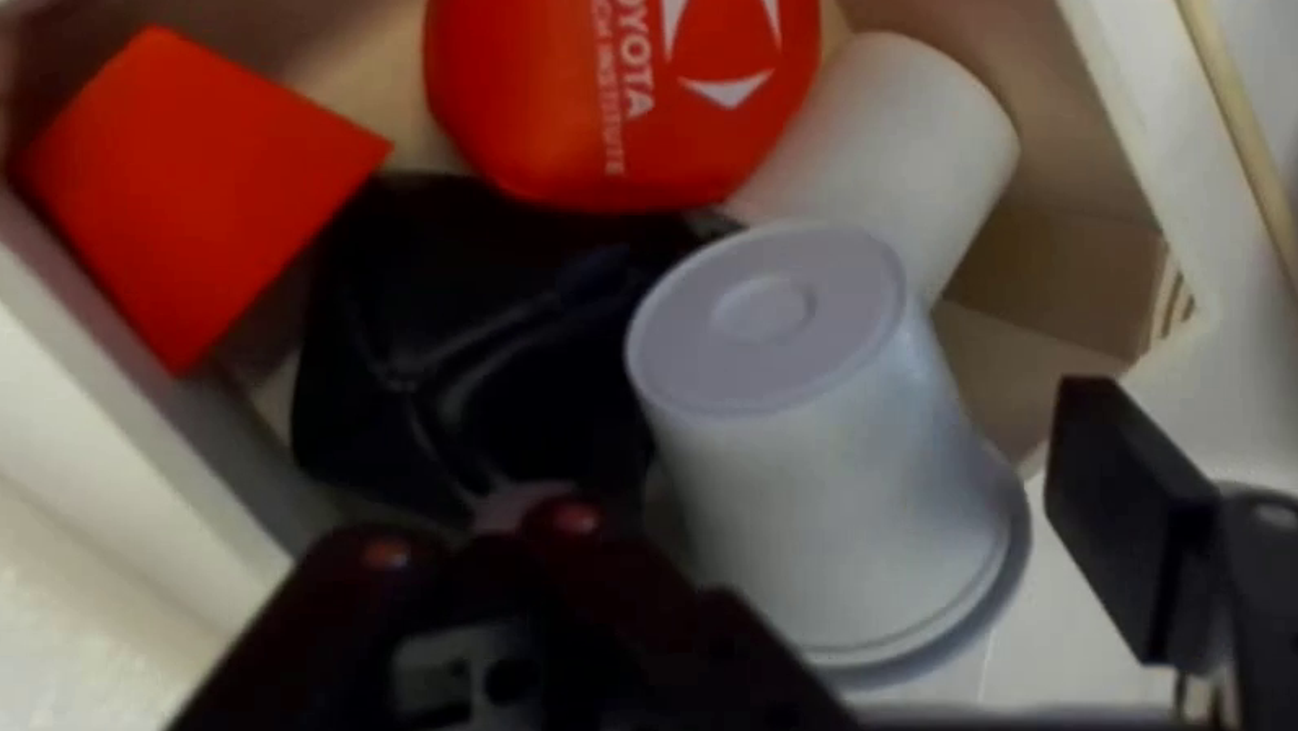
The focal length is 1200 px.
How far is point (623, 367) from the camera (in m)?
0.168
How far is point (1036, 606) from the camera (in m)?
0.262
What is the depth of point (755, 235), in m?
0.166
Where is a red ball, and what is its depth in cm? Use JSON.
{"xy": [630, 38], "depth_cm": 16.2}
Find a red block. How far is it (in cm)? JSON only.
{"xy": [196, 194], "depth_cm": 14.7}
